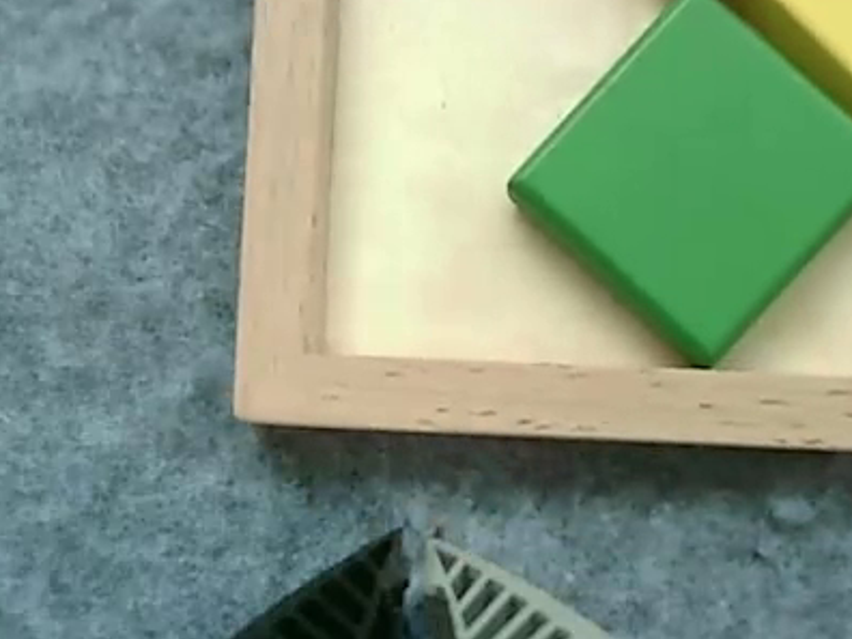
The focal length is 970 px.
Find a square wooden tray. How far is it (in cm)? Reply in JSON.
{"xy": [431, 29], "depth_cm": 13.2}
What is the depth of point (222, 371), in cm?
13.5
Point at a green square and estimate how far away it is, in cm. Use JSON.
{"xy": [702, 173], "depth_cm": 12.0}
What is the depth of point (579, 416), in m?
0.122
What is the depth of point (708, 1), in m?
0.121
